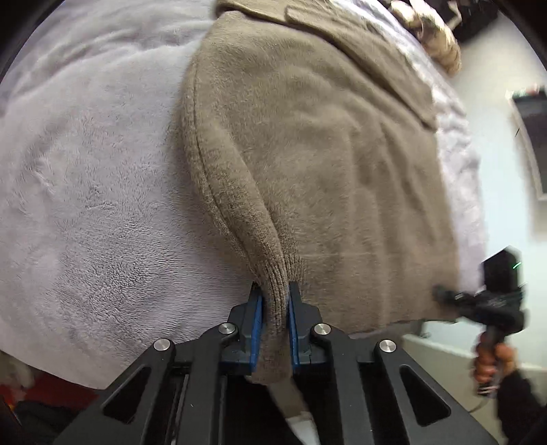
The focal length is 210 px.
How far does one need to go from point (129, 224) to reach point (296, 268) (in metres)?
0.103

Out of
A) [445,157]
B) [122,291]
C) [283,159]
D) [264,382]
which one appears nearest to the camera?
[122,291]

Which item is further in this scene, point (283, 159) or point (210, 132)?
point (283, 159)

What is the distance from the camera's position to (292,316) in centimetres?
8.8

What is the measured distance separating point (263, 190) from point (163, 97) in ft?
0.306

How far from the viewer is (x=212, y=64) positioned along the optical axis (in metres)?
0.116

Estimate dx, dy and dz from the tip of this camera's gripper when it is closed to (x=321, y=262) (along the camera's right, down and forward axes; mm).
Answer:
(32, -14, 11)

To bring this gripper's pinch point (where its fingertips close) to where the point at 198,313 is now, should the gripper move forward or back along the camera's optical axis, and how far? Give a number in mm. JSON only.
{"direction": "back", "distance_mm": 22}

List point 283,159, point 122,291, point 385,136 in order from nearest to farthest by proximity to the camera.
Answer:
1. point 122,291
2. point 283,159
3. point 385,136

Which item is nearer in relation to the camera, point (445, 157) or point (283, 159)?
point (283, 159)

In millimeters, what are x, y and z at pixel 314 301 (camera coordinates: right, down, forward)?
(27, 47, 137)

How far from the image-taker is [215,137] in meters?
0.103

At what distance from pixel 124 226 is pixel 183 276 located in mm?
43

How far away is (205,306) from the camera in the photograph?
0.364 ft

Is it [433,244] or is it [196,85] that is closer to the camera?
[196,85]

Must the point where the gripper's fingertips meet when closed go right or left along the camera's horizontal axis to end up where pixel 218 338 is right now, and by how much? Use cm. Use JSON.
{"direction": "left", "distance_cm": 2.0}

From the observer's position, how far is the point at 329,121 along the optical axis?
0.523 ft

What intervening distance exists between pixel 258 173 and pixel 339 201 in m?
0.065

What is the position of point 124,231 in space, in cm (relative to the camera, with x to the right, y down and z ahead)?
(-7.9, 0.0, 9.0)

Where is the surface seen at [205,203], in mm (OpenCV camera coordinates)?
(-35, -15, 100)

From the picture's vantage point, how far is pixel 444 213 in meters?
0.254

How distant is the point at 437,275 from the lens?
0.207 m

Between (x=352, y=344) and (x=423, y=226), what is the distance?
0.219m

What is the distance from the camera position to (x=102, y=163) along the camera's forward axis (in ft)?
0.276

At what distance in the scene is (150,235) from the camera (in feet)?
0.321

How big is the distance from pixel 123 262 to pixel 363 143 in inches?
8.32

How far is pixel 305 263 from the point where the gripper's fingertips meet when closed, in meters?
0.026
